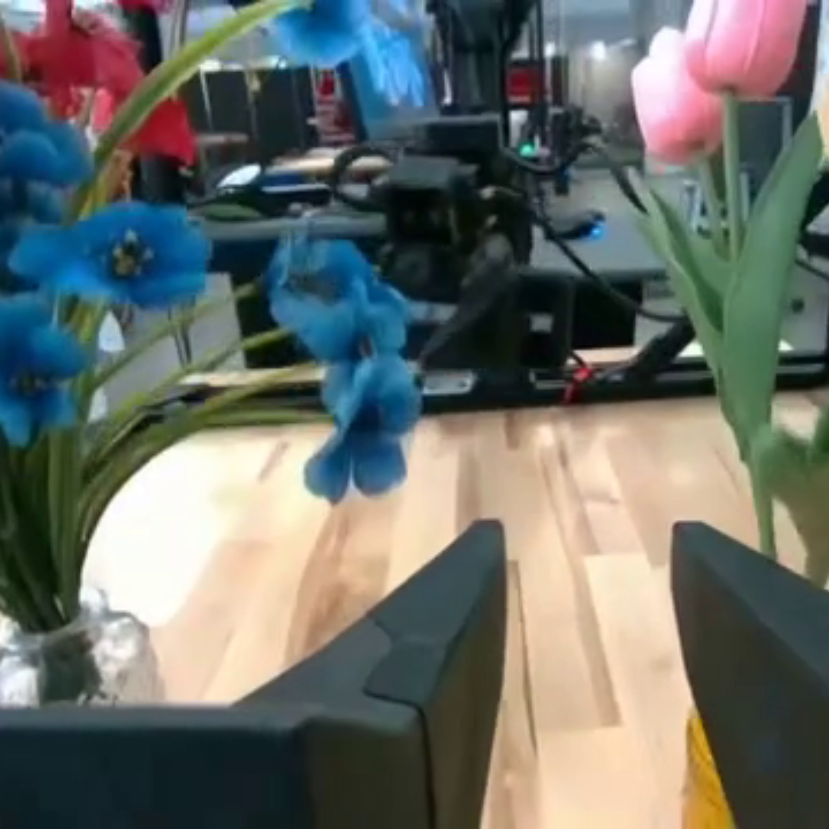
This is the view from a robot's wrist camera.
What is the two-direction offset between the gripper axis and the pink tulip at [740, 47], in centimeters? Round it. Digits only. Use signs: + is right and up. (5, 8)
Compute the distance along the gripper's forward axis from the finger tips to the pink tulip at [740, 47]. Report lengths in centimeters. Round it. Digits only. 14
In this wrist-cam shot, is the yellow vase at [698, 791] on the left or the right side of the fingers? right
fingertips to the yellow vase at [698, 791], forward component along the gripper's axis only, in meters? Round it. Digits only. 0.11
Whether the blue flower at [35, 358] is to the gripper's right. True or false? false
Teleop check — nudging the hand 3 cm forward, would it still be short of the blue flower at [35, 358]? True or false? true
